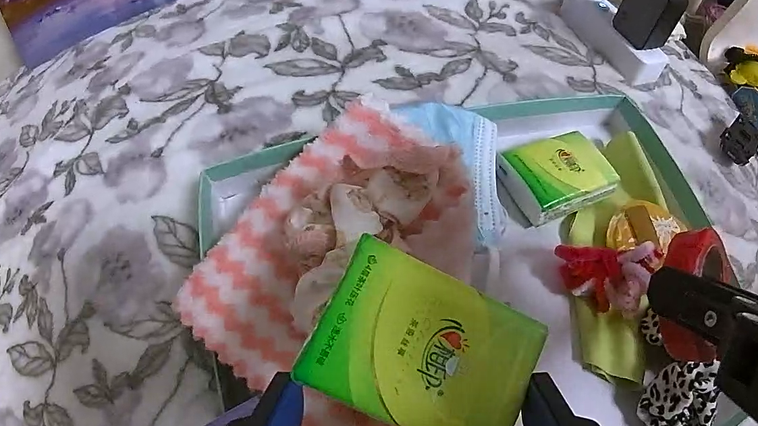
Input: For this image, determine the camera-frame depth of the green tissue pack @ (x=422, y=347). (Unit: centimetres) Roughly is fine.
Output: About 11 cm.
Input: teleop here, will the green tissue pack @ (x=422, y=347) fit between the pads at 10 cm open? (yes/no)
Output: Yes.
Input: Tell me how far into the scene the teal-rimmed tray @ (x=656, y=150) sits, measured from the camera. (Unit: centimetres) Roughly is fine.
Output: About 24 cm.
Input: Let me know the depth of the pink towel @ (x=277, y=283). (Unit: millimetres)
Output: About 178 mm.
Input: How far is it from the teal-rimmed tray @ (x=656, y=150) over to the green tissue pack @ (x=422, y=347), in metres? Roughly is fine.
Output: About 0.24 m.
